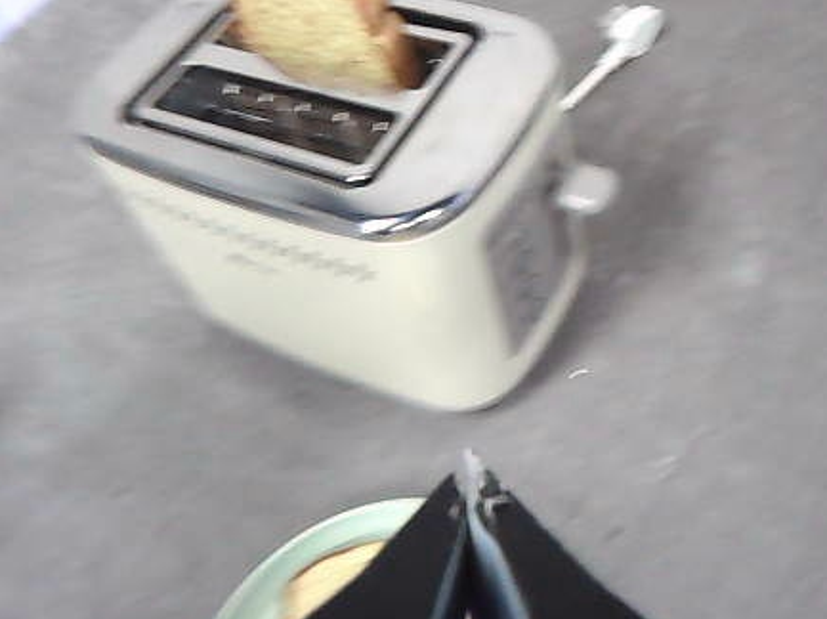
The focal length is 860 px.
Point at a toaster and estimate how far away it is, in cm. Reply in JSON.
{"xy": [390, 237], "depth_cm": 38.1}
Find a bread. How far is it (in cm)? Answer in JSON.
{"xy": [310, 6], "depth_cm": 44.5}
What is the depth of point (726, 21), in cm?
68.1
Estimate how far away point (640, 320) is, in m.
0.538
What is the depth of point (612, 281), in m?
0.559
